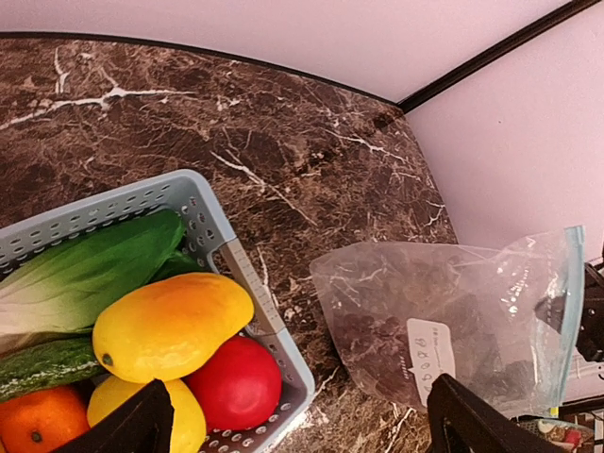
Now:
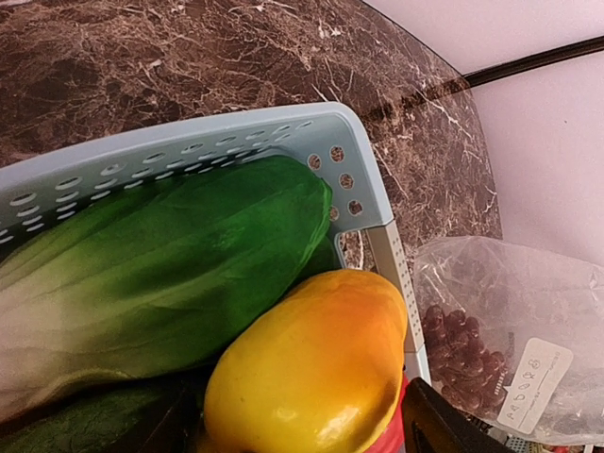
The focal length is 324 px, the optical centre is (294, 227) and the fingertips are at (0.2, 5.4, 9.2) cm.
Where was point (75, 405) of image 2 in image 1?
[39, 345]
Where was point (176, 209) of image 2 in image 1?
[89, 245]
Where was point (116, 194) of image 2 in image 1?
[64, 241]
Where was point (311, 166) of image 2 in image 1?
[184, 212]
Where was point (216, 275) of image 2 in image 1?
[106, 274]
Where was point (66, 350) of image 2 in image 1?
[35, 312]
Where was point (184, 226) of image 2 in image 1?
[92, 252]
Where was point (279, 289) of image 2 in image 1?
[141, 281]
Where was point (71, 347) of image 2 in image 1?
[37, 311]
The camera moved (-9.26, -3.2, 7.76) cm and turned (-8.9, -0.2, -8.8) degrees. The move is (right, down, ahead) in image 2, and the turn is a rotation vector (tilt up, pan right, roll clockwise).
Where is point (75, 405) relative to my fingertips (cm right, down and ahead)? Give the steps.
In image 1: (39, 345)
Lens distortion: large, but it has little effect on this depth
With the camera's turn undone = (39, 345) rotated by (8.9, 0.2, 8.8) degrees = (39, 252)
Shift in y = 252 - 405 = -153 px
Pixels from centre = 252 - 227 = 25 px
Depth = (focal length × move down - pixels from centre × move ahead) / shift = (324 × (-3.2) - 25 × 7.76) / (-153) = (-1036.8 - 194) / (-153) = -1230.8 / (-153) = 8.0 cm
Right of the camera ≈ -7.4 cm
Down from the camera ≈ 6.0 cm
From the fingertips = (right, down, depth) - fingertips = (-7.4, 6.0, 8.0) - (0.2, 5.4, 9.2) = (-7.6, 0.6, -1.2) cm
Between the fingers? no
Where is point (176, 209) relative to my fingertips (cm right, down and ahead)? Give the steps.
In image 1: (89, 245)
Lens distortion: too large to triangulate
Estimated depth ≈ 11.0 cm
Right of the camera ≈ -4.2 cm
Down from the camera ≈ -0.7 cm
From the fingertips = (right, down, depth) - fingertips = (-4.2, -0.7, 11.0) - (0.2, 5.4, 9.2) = (-4.4, -6.1, 1.8) cm
Between the fingers? no
